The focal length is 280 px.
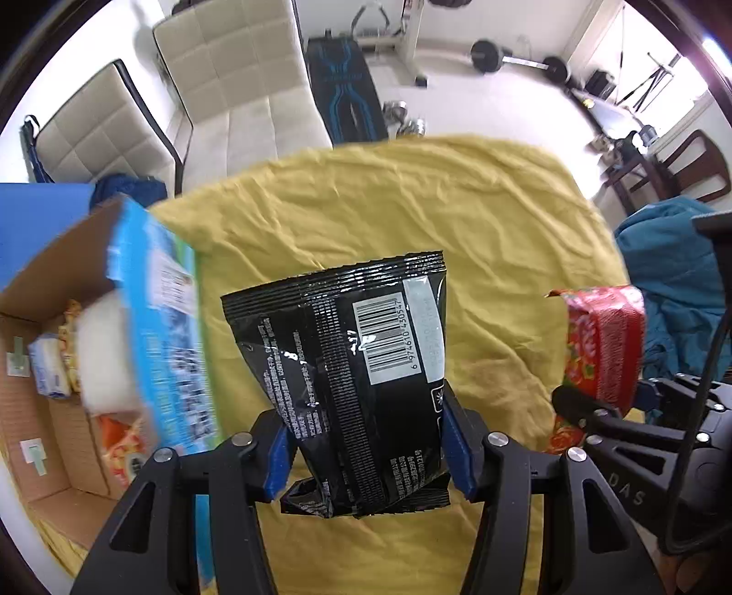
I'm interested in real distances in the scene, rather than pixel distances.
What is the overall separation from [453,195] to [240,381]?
0.828 ft

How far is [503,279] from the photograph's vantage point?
232mm

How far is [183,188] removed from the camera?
0.559 metres

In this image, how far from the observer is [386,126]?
1.058 m

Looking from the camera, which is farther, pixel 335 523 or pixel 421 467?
pixel 335 523

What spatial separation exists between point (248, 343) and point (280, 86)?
89.6 centimetres

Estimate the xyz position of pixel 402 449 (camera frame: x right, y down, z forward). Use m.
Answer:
(0.012, 0.048, 0.088)

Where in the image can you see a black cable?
[700,412]

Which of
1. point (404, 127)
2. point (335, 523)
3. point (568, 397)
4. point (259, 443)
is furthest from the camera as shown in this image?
point (404, 127)

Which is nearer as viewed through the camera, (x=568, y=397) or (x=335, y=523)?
(x=568, y=397)

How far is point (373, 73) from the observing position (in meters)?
1.212

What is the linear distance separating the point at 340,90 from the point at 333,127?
0.233 m

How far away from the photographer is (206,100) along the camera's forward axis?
556mm

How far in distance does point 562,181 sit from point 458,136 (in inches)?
5.58

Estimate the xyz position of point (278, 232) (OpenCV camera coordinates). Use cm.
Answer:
(-7.5, -6.6, 22.5)

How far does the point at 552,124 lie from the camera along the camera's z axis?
1.218 m

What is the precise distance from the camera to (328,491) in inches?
3.36

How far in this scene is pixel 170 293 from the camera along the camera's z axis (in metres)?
0.156
